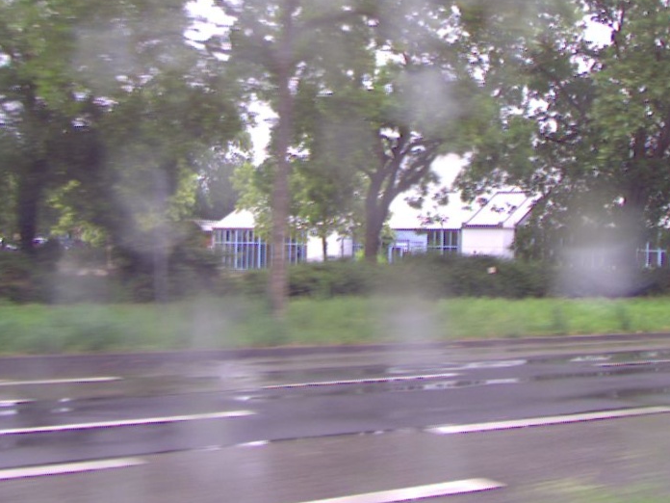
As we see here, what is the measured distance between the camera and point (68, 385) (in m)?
14.3

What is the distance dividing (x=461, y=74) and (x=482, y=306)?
5177mm

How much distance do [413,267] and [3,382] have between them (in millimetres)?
19283

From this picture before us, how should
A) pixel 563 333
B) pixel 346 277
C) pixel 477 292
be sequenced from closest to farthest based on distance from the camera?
pixel 563 333, pixel 477 292, pixel 346 277

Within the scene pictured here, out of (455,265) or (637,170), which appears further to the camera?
(637,170)

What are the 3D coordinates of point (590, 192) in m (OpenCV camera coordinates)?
(9.71, -2.15, 36.81)

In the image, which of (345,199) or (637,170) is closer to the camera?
(637,170)

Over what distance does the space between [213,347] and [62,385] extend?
2518mm

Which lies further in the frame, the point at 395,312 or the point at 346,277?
the point at 346,277

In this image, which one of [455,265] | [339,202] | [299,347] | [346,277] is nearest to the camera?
[299,347]

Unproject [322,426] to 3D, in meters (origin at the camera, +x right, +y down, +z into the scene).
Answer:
(-0.12, 1.51, 8.50)

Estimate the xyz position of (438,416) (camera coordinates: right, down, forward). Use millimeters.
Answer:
(1000, 1548, 9239)

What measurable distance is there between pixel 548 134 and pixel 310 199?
1183cm

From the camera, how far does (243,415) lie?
9061mm

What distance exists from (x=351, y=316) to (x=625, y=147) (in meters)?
21.0

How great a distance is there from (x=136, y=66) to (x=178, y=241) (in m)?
6.27

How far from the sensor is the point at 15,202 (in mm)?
30772

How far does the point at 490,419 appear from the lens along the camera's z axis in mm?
9112

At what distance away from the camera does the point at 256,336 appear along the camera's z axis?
16110 millimetres

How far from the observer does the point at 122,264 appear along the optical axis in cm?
2635

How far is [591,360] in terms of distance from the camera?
1470 cm

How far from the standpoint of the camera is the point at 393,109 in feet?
101

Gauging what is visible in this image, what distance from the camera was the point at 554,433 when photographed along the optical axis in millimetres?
8480
